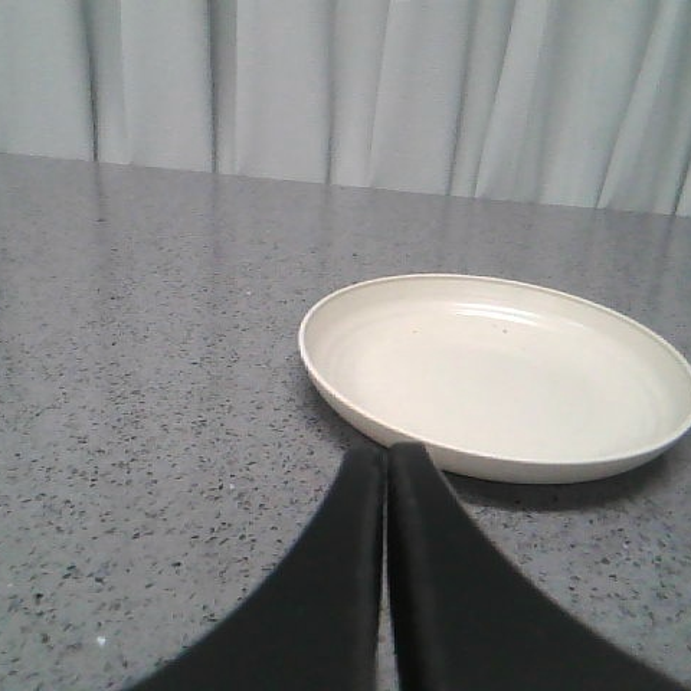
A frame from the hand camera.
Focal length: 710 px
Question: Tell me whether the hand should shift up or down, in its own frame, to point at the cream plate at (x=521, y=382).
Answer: Down

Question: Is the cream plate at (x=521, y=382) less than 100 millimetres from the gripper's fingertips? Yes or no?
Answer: No

